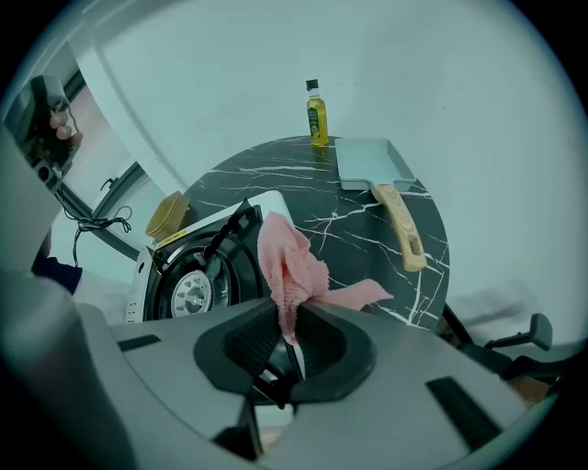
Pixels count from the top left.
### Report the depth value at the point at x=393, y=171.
28.6 centimetres.

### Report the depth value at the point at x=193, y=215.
37.3 centimetres.

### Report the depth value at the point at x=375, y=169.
30.3 centimetres.

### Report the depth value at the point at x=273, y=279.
10.0 centimetres.

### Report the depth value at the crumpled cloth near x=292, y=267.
10.1 centimetres.

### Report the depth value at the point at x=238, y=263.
14.5 centimetres.

